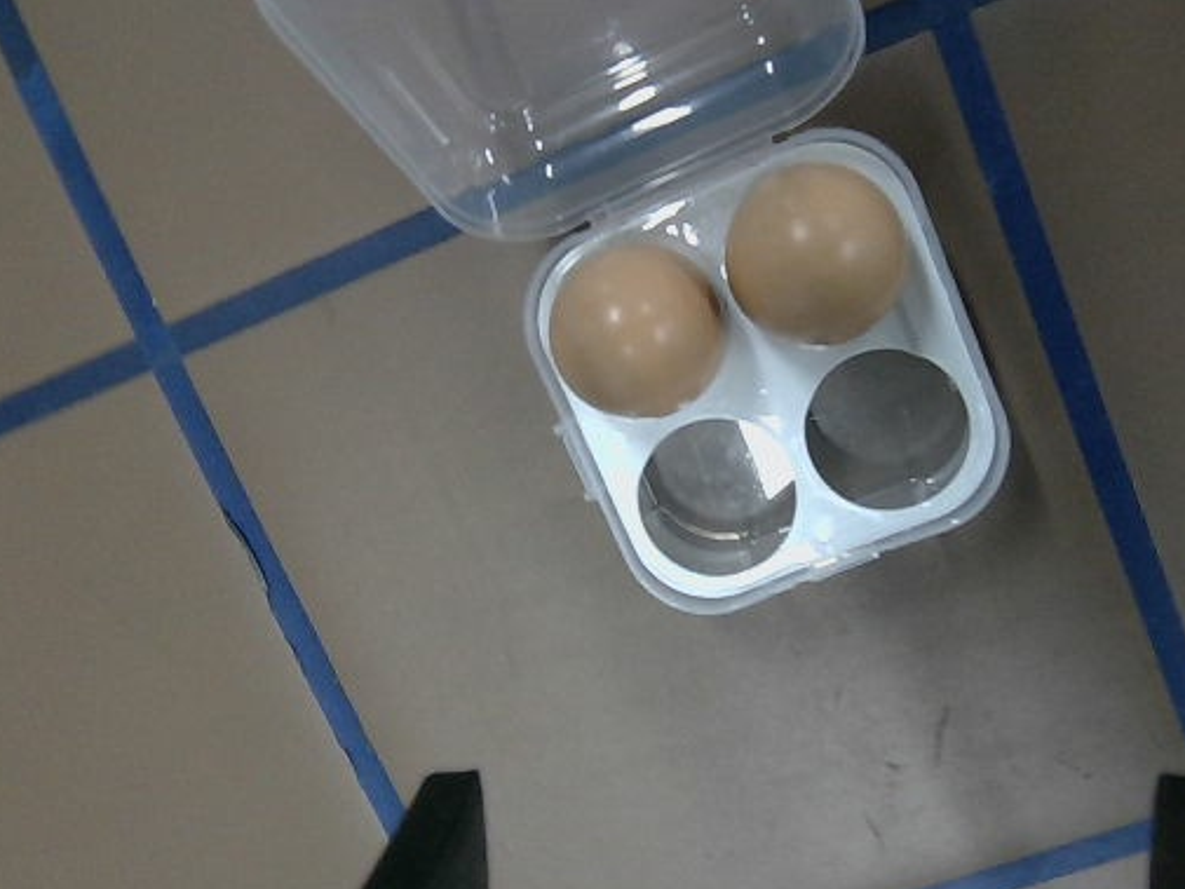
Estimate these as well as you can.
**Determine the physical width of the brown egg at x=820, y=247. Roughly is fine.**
4 cm

